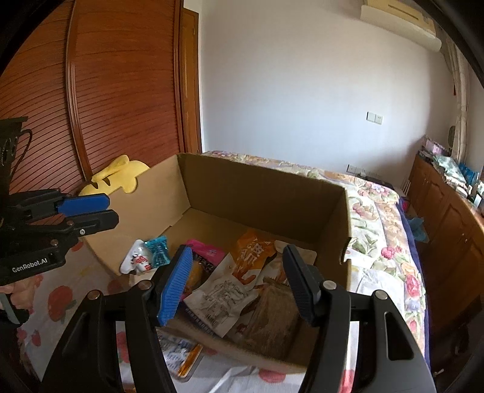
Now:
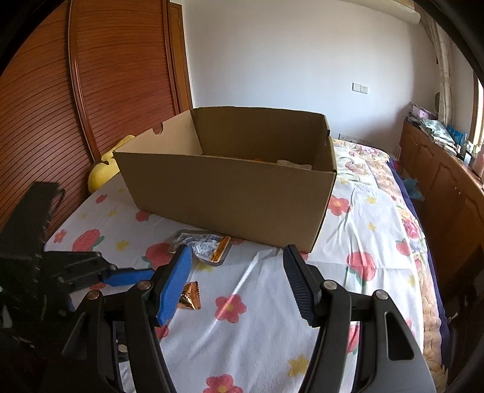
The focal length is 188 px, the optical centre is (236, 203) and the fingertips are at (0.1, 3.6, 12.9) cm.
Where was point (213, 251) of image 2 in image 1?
[181, 363]
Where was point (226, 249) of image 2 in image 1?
[195, 362]
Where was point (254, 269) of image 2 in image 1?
[224, 385]
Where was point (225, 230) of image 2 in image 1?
[198, 337]
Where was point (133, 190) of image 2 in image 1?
[101, 258]
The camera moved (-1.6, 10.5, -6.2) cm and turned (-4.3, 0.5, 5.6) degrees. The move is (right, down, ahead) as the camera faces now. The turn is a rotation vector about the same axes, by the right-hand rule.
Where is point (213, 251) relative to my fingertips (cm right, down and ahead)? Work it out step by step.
Match in image 1: (181, 363)
Lens distortion: too large to triangulate
Depth by eye ≈ 20.8 cm
Right of the camera ≈ -2.6 cm
Down from the camera ≈ 5.5 cm
From the fingertips = (right, down, depth) - fingertips = (-2.6, 5.5, 20.8) - (0.1, 3.6, 12.9) = (-2.7, 1.9, 7.9) cm
Between the fingers? no
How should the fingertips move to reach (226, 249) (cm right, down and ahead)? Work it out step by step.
Match in image 1: (195, 362)
Lens distortion: too large to triangulate
Depth by eye ≈ 21.3 cm
Right of the camera = (x - centre x) · depth / focal length = (226 - 236) · 21.3 / 188 = -1.1 cm
Down from the camera = (y - centre y) · depth / focal length = (249 - 203) · 21.3 / 188 = 5.2 cm
From the fingertips = (right, down, depth) - fingertips = (-1.1, 5.2, 21.3) - (0.1, 3.6, 12.9) = (-1.2, 1.6, 8.4) cm
Between the fingers? no
